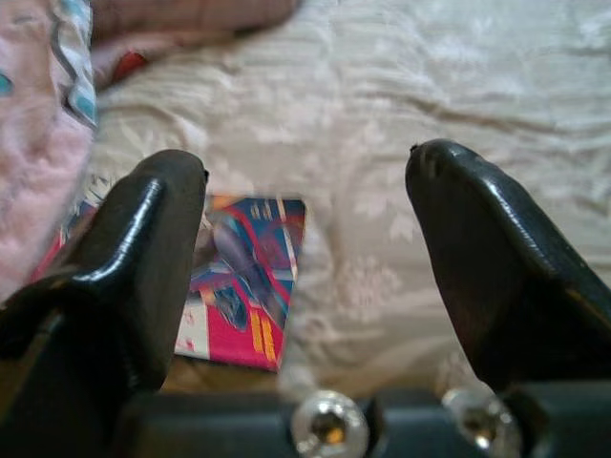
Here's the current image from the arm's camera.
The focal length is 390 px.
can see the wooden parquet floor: N
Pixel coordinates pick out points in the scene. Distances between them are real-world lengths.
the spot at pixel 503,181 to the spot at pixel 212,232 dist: 29.0 cm
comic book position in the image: 243,285
